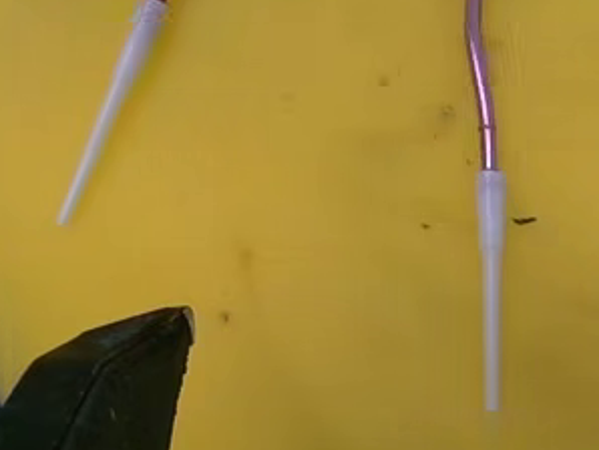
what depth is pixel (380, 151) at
That's 0.140 m.
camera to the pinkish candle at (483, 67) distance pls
Roughly 0.142 m from the viewpoint.
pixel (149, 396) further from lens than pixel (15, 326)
no
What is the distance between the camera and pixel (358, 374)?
Estimated at 0.125 m.
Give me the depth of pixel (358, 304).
0.130 m.
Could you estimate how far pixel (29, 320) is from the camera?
It's 0.139 m away.
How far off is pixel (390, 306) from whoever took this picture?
0.129 m.
